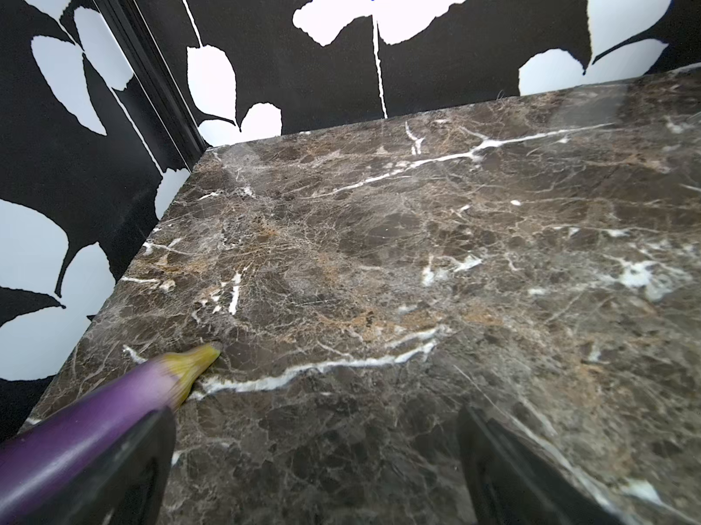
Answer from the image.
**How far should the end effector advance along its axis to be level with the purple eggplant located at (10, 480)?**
The purple eggplant located at (10, 480): 2.0cm.

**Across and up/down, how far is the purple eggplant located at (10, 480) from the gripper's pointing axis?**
To center the purple eggplant located at (10, 480) on the tool axis, the gripper moves 14.9cm left and 7.0cm down.

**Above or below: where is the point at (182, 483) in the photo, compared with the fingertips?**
In the photo, the point at (182, 483) is below the fingertips.

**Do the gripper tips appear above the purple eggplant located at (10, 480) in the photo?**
Yes.

